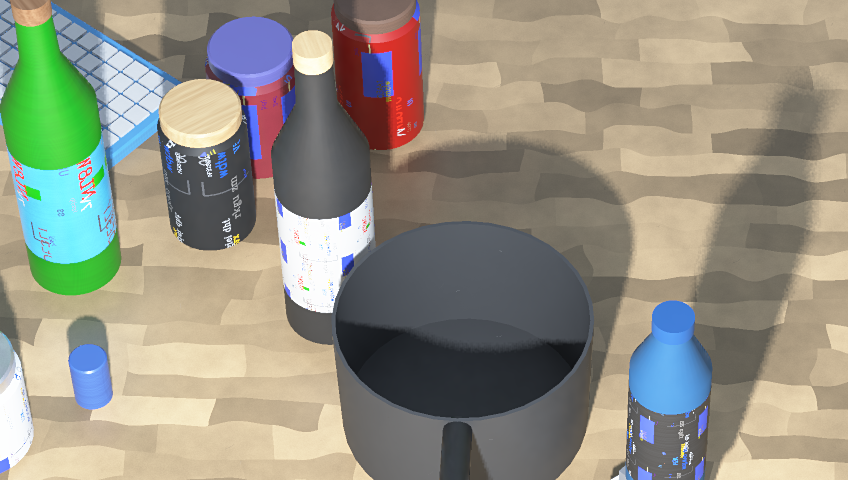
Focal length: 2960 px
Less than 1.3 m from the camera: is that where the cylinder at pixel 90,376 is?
No.

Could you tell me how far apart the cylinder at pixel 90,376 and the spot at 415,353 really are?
0.26 m.

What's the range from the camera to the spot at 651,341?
2.07 m.

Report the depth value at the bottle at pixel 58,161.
2.31 m.

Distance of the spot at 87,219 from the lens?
2.37 m.

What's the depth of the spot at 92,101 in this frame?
2.31 m.

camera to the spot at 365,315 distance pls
2.33 m.

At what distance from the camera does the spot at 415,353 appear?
2.37 m.

